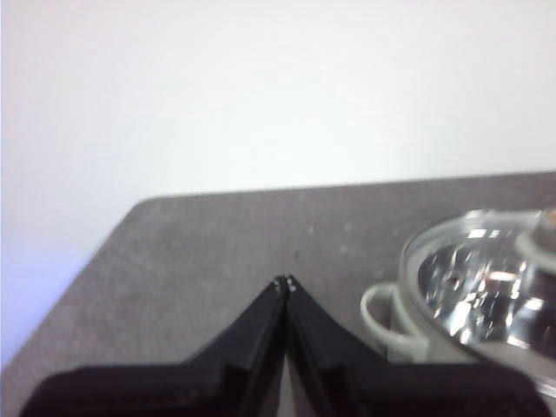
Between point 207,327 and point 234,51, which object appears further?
point 234,51

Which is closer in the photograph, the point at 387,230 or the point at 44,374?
the point at 44,374

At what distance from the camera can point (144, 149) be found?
803 mm

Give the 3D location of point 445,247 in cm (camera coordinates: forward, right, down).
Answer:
(38.7, 15.7, 3.7)

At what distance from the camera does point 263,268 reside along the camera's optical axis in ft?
1.936

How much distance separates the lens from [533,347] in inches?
15.38

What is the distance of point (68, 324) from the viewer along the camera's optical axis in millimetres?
509

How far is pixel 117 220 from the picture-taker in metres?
0.870

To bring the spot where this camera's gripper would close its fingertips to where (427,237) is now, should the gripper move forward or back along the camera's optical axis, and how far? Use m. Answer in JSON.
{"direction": "forward", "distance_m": 0.252}

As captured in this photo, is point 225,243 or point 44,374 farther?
point 225,243

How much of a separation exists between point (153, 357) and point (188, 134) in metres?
0.470

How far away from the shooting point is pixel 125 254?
655mm

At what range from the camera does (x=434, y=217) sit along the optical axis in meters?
0.692

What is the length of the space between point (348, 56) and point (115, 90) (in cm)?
44.4

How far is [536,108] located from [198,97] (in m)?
0.671

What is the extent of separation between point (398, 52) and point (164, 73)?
43.7 cm

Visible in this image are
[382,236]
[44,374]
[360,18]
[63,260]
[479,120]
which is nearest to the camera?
[44,374]

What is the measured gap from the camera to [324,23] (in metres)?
0.711

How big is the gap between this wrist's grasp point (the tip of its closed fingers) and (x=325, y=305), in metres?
0.393

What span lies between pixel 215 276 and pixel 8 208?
22.24 inches

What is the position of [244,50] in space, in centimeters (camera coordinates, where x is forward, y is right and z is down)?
(72.6, -7.3, -29.1)

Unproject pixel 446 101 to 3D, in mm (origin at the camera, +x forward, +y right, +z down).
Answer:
(780, 320, -213)

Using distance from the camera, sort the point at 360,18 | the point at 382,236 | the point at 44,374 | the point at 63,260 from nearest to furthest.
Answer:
1. the point at 44,374
2. the point at 382,236
3. the point at 360,18
4. the point at 63,260

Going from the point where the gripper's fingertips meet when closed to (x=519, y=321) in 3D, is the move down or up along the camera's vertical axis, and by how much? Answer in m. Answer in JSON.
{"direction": "down", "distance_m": 0.084}

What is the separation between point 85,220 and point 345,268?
601mm

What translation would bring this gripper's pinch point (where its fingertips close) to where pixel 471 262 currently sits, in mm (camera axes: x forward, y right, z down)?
(258, 184, 26)

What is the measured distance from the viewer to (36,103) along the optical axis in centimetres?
75.4
